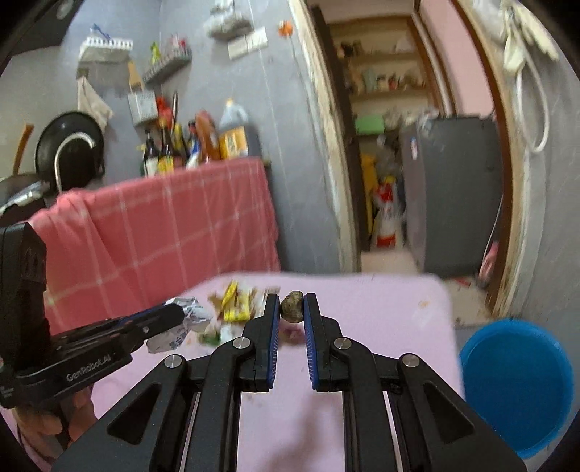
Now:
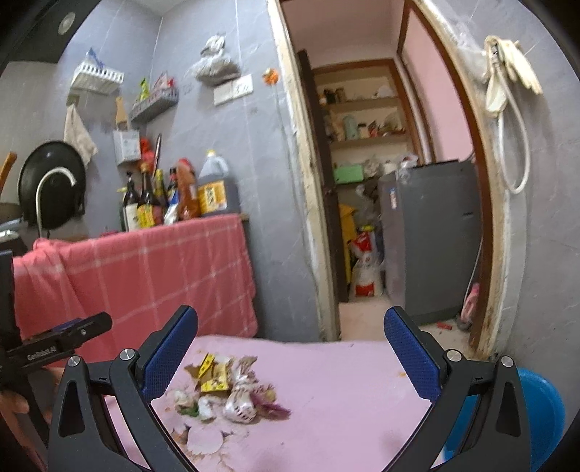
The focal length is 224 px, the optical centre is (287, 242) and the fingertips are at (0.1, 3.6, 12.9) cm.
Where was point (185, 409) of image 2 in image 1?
[206, 338]
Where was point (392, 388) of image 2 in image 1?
[413, 317]
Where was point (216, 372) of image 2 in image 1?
[239, 302]
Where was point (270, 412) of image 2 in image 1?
[291, 337]
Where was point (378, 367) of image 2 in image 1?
[399, 296]
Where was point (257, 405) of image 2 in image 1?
[279, 331]
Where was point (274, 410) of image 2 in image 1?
[295, 334]
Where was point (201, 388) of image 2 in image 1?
[224, 318]
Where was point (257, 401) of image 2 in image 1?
[280, 327]
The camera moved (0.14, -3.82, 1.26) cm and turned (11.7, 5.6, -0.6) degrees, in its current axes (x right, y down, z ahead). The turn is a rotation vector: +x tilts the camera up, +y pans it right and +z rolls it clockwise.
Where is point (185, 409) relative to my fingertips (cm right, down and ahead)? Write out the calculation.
Same point in image 1: (206, 338)
Lens distortion: too large to triangulate
Estimated depth ≈ 19.2 cm
Right of the camera ≈ -12.4 cm
Down from the camera ≈ 20.1 cm
From the fingertips = (right, down, depth) − fingertips = (-12.4, 20.1, 19.2) − (0.1, 3.6, 12.9) = (-12.5, 16.5, 6.3) cm
Would the fingertips close on that exact spot? no
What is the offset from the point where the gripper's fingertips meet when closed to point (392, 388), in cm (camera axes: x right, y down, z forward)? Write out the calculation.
Same point in image 1: (413, 317)
Lens distortion: too large to triangulate
Estimated depth ≈ 20.5 cm
Right of the camera ≈ 12.6 cm
Down from the camera ≈ 17.6 cm
From the fingertips = (right, down, depth) − fingertips = (12.6, 17.6, 20.5) − (0.1, 3.6, 12.9) = (12.5, 14.0, 7.6) cm
Would the fingertips close on that exact spot? no
